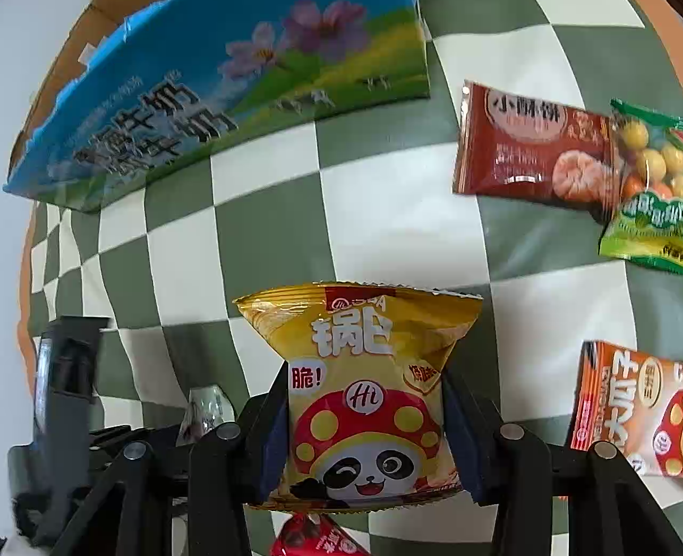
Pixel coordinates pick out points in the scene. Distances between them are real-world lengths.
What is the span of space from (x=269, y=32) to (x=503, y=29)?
0.494 feet

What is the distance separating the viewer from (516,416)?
14.6 cm

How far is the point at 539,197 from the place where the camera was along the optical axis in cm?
14.0

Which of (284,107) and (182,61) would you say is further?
(284,107)

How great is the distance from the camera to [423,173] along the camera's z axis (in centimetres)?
16.8

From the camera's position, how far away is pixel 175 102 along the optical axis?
0.136m

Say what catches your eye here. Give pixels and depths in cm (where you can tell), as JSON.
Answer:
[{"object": "blue milk carton box", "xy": [222, 97], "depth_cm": 14.0}, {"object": "small red packet", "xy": [317, 546]}, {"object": "green candy bag", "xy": [660, 202]}, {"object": "yellow panda snack bag", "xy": [361, 385], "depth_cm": 9.4}, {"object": "orange panda bag", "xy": [660, 417]}, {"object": "red-brown pastry packet", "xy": [531, 155], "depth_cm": 13.9}]

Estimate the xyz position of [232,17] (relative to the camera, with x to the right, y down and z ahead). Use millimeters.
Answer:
(-44, -97, 90)

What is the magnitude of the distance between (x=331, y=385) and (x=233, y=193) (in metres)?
0.165

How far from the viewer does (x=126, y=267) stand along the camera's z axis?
267 mm

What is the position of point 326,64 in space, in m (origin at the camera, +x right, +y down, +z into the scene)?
(-0.009, -0.097, 0.127)

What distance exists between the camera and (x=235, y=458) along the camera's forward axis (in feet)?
0.236

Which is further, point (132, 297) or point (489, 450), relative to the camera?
point (132, 297)

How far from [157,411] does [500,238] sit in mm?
322

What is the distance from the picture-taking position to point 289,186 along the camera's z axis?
19.7 centimetres

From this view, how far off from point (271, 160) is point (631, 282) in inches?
8.96

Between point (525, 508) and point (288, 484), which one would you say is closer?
point (525, 508)

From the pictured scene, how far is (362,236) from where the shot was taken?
18.1cm
